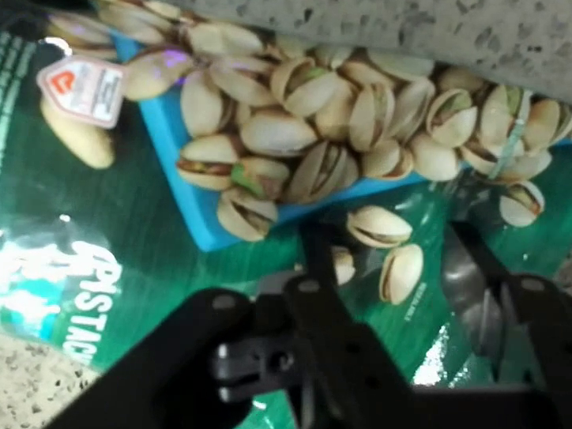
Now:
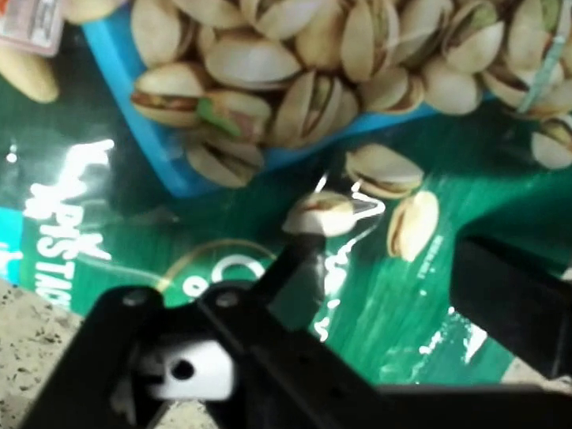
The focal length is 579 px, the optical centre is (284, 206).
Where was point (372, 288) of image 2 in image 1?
hidden
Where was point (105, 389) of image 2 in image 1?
on the gripper
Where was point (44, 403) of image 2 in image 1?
on the gripper
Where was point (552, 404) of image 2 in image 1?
on the gripper
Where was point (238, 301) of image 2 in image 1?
on the gripper
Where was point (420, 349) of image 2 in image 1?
hidden
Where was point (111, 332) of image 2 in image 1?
on the gripper
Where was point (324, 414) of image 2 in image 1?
on the gripper
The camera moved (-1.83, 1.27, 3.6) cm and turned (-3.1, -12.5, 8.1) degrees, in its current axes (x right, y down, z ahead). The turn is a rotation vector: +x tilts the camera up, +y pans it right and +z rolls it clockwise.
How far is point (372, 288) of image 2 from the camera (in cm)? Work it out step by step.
Same point in image 1: hidden, so can't triangulate
Depth by eye ≈ 16.0 cm
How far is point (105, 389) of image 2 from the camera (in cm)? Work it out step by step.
Same point in image 1: it moves with the camera, so can't triangulate
Depth by eye ≈ 9.4 cm
